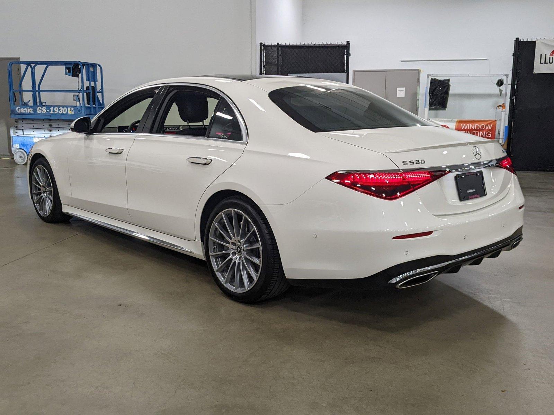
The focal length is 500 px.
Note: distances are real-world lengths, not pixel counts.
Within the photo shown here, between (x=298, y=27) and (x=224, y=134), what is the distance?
11813 mm

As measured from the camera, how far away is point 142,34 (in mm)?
10023

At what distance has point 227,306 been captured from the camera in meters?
2.93

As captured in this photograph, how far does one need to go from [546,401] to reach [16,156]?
32.4 feet

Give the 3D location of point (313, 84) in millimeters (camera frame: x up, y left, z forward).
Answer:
(799, -237, 3271)

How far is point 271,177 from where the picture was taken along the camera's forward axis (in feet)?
8.54

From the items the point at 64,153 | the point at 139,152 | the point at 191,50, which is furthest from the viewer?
the point at 191,50

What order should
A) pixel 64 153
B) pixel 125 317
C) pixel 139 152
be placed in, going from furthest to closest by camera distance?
pixel 64 153 > pixel 139 152 > pixel 125 317

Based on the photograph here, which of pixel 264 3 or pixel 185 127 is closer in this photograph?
pixel 185 127

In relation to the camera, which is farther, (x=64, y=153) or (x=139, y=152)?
(x=64, y=153)

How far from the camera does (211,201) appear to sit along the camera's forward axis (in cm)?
299

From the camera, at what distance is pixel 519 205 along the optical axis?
9.05 ft

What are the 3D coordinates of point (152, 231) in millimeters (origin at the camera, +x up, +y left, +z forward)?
(-169, 863, 3492)

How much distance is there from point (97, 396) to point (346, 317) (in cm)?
135

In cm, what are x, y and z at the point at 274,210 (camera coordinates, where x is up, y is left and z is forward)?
(-2, 2, 259)

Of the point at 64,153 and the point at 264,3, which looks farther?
the point at 264,3

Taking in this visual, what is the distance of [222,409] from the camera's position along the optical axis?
194cm

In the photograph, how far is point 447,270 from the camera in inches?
96.8

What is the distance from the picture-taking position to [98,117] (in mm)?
4043

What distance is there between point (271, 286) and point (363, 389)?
850mm

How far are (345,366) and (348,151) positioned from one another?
38.9 inches

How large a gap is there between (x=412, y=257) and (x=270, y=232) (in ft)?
2.47

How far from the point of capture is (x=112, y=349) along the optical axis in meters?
2.42
